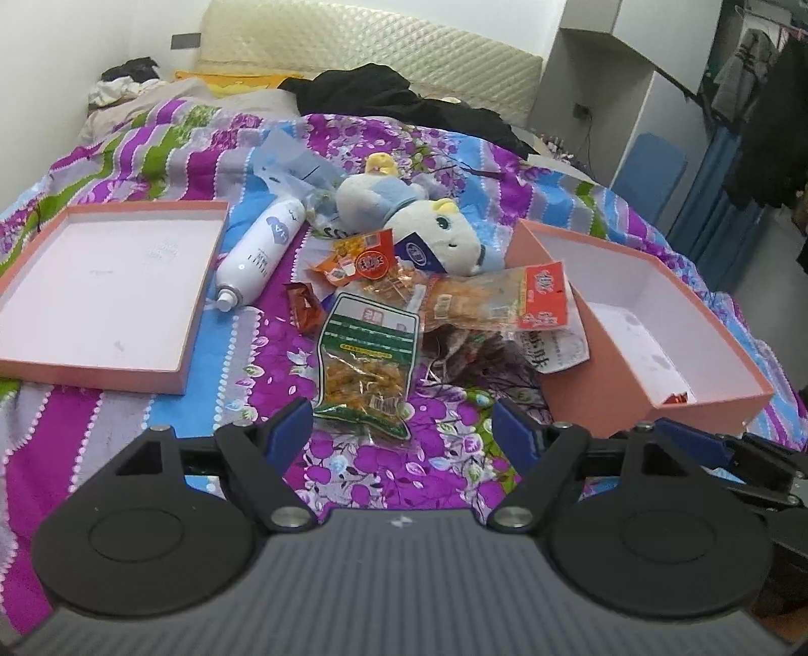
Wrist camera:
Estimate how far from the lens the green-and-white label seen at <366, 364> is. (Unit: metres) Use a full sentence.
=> In camera coordinates, the green-and-white label seen at <366, 364> has a depth of 0.349 meters.
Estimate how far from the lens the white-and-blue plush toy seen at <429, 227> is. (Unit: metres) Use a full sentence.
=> In camera coordinates, the white-and-blue plush toy seen at <429, 227> has a depth of 0.460 meters.
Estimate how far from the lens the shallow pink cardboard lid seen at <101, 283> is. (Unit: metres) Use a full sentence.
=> In camera coordinates, the shallow pink cardboard lid seen at <101, 283> has a depth of 0.357 meters.
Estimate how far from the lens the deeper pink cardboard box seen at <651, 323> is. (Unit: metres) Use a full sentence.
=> In camera coordinates, the deeper pink cardboard box seen at <651, 323> has a depth of 0.565 meters.
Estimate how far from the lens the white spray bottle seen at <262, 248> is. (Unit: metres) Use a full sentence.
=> In camera coordinates, the white spray bottle seen at <262, 248> has a depth of 0.416 meters.
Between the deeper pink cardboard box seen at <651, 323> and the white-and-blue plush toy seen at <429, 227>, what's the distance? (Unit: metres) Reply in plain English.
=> Straight-line distance, the deeper pink cardboard box seen at <651, 323> to the white-and-blue plush toy seen at <429, 227>: 0.439 meters.
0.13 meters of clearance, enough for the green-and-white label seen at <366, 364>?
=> Yes.
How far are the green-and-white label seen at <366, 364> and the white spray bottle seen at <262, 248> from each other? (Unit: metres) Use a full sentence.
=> A straight line from the green-and-white label seen at <366, 364> to the white spray bottle seen at <262, 248> would be 0.191 meters long.
